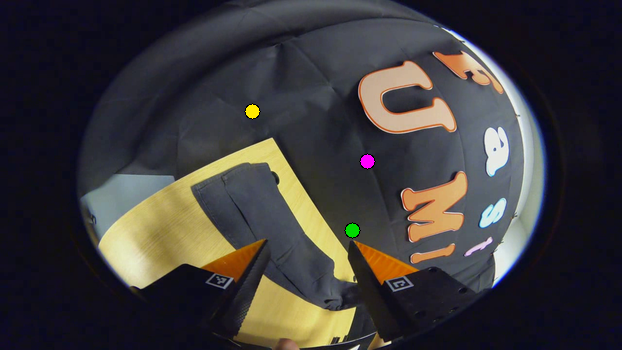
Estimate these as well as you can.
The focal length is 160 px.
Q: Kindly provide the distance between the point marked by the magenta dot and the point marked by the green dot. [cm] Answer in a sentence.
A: Between the point marked by the magenta dot and the point marked by the green dot, the distance is 44 cm.
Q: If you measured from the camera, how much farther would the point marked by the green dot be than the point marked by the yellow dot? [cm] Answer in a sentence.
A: How much farther the point marked by the green dot is than the point marked by the yellow dot from the camera: 17 cm.
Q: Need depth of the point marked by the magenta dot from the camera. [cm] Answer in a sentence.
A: The point marked by the magenta dot sits 56 cm from the camera.
